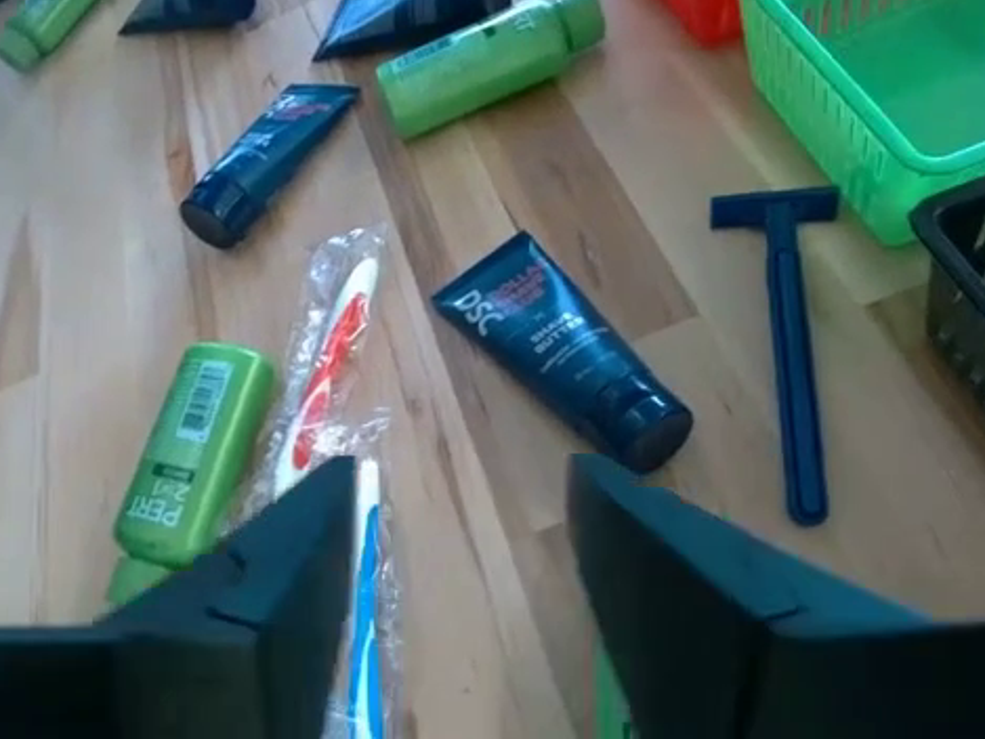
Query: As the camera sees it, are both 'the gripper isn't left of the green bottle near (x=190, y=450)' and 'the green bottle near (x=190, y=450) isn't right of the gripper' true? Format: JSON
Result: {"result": "yes"}
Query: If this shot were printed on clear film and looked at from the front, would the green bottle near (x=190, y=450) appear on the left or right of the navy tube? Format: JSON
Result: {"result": "left"}
